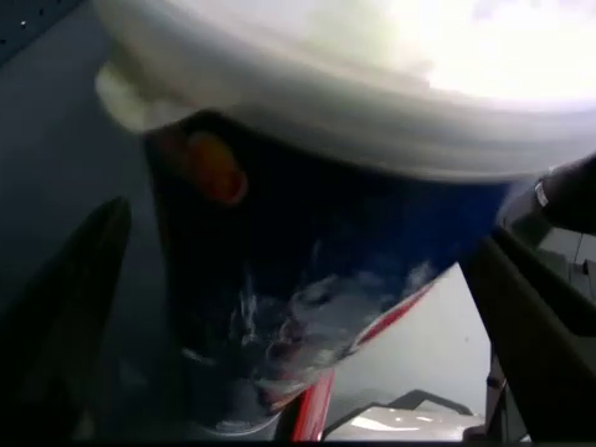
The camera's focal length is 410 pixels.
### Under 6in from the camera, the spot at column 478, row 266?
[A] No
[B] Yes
[B]

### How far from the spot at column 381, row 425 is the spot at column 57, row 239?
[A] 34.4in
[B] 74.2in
[A]

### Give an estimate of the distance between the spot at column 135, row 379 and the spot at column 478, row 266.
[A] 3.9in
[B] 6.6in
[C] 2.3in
[B]

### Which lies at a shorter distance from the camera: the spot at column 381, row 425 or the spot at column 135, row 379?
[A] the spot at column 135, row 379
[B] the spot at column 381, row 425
[A]

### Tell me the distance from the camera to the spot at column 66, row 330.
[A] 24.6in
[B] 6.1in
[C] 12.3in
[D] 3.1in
[D]

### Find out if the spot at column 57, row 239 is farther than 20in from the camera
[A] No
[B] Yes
[A]

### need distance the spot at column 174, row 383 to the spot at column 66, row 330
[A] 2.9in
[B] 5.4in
[B]

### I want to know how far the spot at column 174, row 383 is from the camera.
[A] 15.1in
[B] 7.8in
[B]

